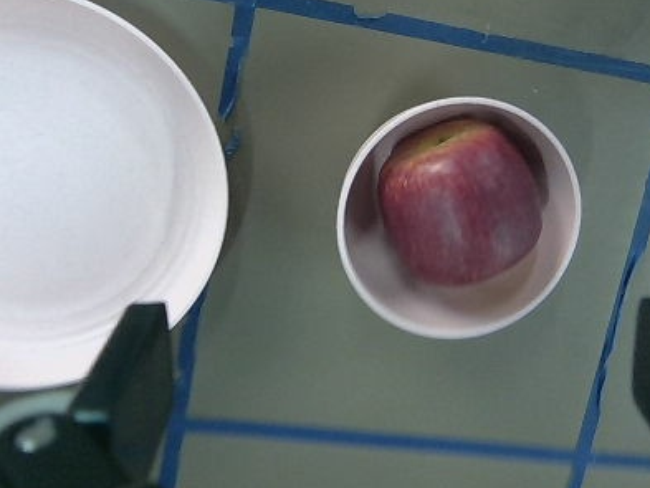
Q: Which side of centre, left or right, is the only one the apple is absent from?
A: Left
Q: If the two vertical halves of the frame changed places, would the apple be found to the left of the centre line?
A: Yes
